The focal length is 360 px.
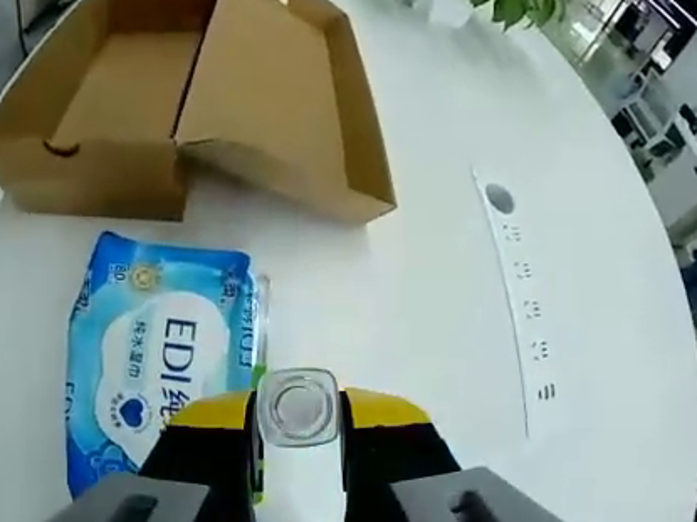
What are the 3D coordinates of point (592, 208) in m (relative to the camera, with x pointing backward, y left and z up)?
(-0.447, -0.380, 0.071)

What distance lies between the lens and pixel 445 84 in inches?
17.67

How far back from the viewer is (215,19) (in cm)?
23.7

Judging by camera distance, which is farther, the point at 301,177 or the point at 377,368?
the point at 377,368

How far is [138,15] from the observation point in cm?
29.9

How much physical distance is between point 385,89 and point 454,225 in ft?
0.63

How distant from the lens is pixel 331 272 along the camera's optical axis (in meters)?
0.27

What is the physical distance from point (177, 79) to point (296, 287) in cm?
25.6

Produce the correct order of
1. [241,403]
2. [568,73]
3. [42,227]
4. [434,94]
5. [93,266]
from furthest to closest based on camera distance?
[568,73] → [434,94] → [42,227] → [93,266] → [241,403]

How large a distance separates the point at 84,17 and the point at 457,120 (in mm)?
460

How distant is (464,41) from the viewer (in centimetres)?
56.0

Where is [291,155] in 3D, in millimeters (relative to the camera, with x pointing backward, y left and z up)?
(-255, 42, 80)

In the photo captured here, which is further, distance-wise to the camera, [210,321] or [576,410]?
[576,410]

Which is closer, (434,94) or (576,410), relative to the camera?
(576,410)

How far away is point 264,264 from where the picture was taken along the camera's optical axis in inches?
10.04

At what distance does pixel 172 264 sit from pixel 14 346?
0.486 ft

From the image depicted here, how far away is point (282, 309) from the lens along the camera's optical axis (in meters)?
0.25

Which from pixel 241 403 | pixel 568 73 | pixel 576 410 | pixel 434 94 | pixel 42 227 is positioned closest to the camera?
pixel 241 403

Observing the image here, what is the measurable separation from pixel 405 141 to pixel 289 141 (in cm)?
15.4

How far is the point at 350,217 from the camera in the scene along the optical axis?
0.27 meters

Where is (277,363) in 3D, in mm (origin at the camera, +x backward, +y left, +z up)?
(-229, 46, -70)

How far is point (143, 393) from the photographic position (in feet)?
0.52

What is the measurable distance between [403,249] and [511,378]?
0.15 meters
